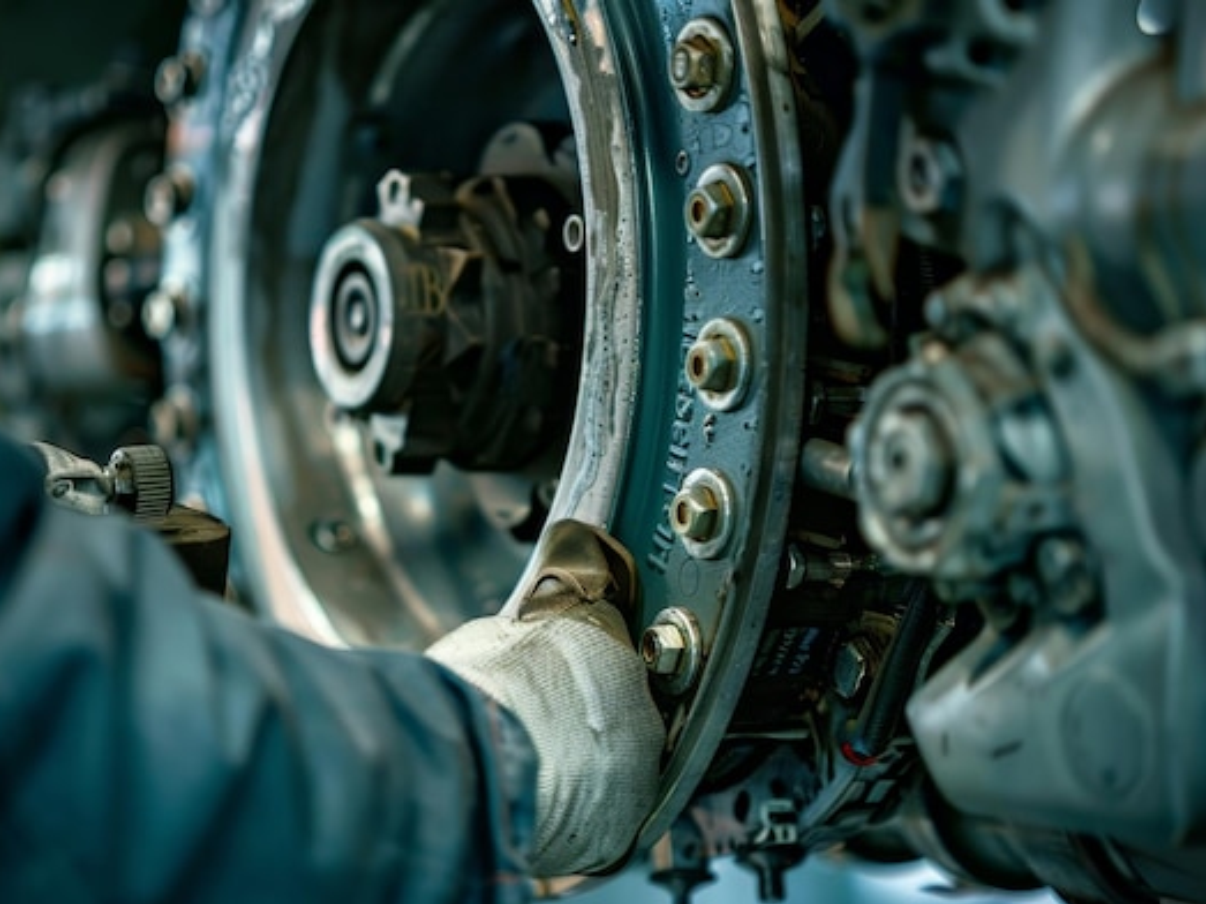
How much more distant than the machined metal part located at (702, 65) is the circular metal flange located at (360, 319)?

23.7 cm

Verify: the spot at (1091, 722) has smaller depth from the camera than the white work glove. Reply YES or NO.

YES

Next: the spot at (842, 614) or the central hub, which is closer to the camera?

The spot at (842, 614)

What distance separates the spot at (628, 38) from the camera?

114.1 cm

